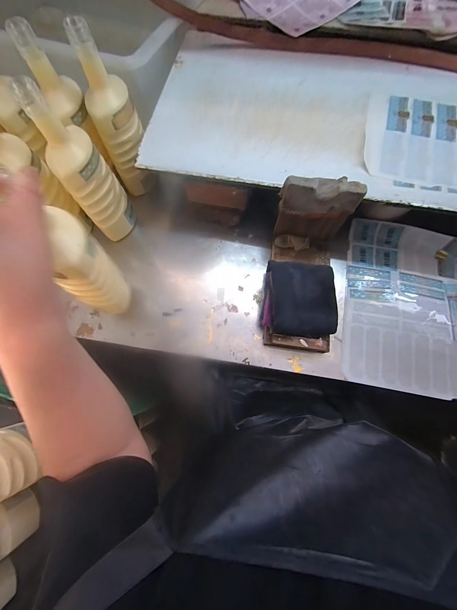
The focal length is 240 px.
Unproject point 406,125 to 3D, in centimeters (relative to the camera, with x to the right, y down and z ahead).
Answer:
(31.7, -31.9, 42.5)

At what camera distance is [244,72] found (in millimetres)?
480

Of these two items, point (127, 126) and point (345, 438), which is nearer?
point (345, 438)

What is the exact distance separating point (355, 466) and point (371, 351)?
0.819ft

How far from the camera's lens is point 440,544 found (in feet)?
0.591

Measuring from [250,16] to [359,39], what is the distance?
233 millimetres

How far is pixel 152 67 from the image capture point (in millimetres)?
488

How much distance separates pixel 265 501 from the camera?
21.2cm

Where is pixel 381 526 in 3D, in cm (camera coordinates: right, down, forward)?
(12.4, 18.0, 19.5)

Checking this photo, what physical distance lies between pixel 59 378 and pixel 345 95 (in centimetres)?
64.2

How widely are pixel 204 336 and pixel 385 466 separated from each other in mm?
306

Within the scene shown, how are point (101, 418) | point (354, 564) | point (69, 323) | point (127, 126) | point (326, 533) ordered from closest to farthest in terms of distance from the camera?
1. point (354, 564)
2. point (326, 533)
3. point (101, 418)
4. point (127, 126)
5. point (69, 323)

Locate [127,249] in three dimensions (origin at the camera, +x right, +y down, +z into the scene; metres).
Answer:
(-0.218, -0.119, 0.517)

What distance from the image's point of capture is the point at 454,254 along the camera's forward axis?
469 mm

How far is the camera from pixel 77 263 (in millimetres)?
273

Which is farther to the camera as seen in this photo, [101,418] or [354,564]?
[101,418]

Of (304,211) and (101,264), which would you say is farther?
(304,211)

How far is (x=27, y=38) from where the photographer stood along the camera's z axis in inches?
12.82

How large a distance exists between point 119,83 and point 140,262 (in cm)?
29.3

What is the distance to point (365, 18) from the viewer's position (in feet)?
1.636

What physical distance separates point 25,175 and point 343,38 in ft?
2.180

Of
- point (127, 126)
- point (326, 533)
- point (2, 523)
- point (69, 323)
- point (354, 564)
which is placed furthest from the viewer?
point (69, 323)

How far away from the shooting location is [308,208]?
0.396 meters
